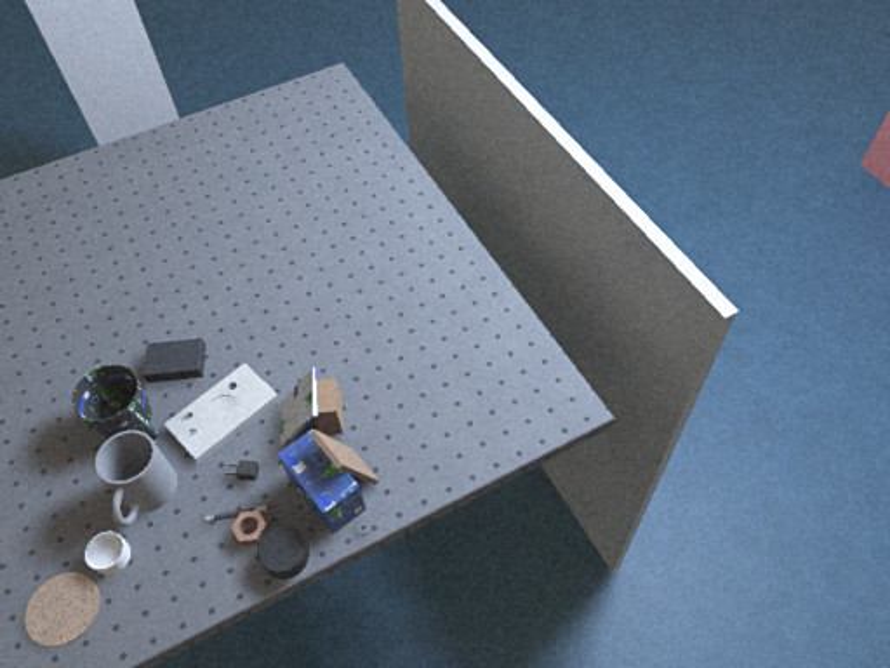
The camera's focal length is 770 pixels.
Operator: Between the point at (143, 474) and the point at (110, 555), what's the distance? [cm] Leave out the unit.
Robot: 12.4
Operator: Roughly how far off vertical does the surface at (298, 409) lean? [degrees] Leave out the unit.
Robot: 37
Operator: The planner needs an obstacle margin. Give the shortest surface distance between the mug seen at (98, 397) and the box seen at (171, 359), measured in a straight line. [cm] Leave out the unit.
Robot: 2.1
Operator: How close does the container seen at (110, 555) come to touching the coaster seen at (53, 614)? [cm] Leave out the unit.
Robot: 1.1
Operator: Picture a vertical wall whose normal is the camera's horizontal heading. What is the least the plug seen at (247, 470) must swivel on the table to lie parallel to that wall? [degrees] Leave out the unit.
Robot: 5
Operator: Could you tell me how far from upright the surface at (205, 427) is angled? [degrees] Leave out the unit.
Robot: 90
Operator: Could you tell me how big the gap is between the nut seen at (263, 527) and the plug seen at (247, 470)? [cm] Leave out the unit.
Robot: 5.1
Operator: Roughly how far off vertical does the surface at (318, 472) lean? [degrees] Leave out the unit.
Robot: 90
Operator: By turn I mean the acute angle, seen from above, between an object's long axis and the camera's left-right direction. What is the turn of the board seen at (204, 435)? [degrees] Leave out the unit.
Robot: 45
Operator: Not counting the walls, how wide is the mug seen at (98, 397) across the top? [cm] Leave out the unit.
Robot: 8.7
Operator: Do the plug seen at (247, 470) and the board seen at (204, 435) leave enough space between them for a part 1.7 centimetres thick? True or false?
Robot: True.
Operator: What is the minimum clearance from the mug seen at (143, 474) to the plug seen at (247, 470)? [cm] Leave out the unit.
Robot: 6.6
